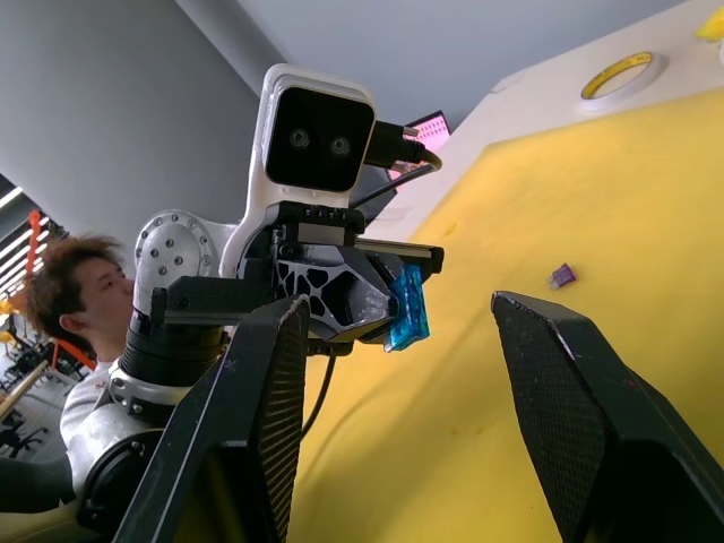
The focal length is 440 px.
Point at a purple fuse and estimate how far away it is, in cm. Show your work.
Pixel: (562, 276)
Edge pixels: (549, 283), (573, 270)
Apparent size = sqrt((573 - 549)**2 + (283 - 270)**2) = 27 px
True size ~ 1.9 cm
Depth = focal length * true size / apparent size = 440 * 1.9 / 27 = 31.0 cm
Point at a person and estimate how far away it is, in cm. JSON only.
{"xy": [68, 295], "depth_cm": 83.7}
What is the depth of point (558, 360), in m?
0.072
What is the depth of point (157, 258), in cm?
25.3
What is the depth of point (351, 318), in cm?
12.8
